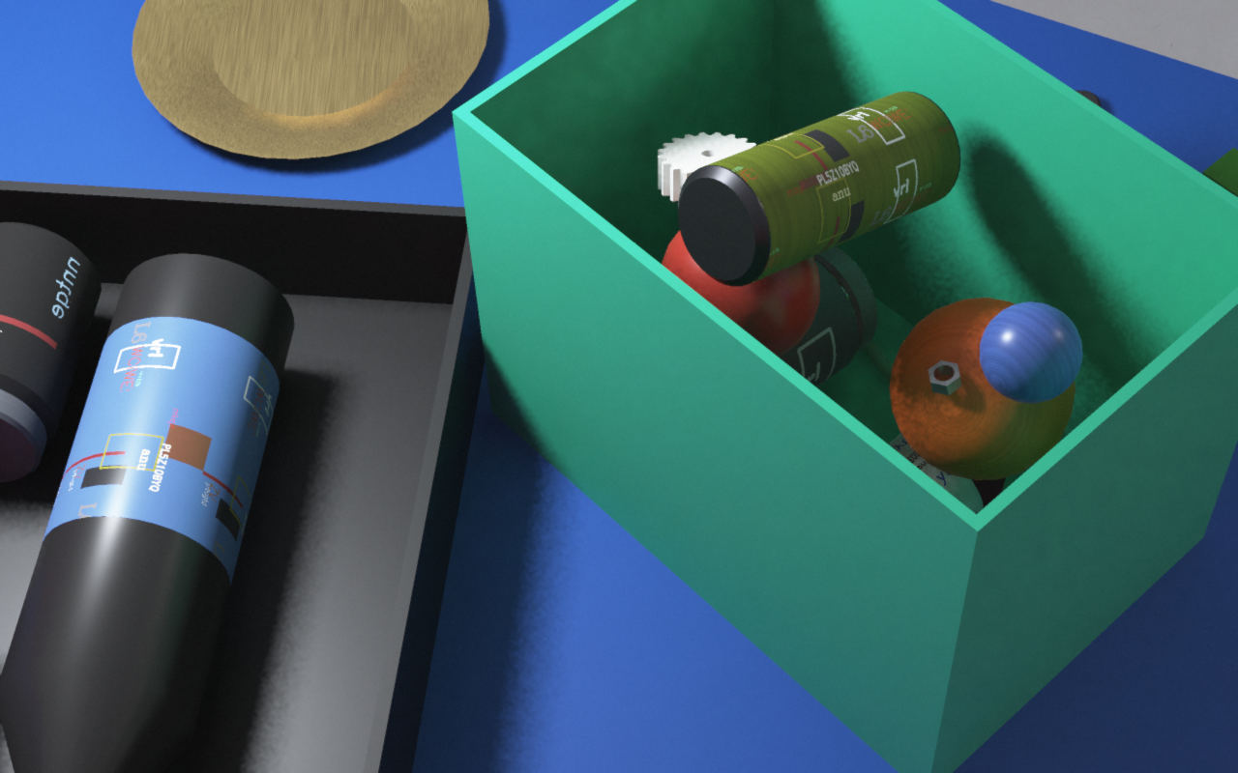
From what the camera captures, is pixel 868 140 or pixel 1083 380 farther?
pixel 1083 380

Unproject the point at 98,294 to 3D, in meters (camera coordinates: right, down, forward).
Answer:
(-0.271, -0.048, 1.102)

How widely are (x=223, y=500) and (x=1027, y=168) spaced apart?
1.309 ft

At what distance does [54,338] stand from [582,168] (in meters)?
0.28

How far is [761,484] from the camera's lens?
2.946ft

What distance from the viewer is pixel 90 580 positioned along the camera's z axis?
3.058 feet

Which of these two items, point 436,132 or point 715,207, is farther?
point 436,132

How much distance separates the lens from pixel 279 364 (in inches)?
41.44

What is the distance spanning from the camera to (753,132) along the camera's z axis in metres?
1.10

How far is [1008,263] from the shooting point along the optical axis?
1016 millimetres

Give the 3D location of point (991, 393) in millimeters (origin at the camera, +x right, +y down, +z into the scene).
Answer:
(161, 3, 916)

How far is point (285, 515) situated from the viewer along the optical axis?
3.461 feet

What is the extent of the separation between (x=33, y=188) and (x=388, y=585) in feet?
0.93

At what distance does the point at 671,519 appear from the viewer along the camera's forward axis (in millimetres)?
995

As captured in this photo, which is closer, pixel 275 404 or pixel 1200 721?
pixel 1200 721

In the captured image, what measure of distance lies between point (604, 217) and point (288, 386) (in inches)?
7.59

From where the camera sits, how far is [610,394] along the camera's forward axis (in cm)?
96.4
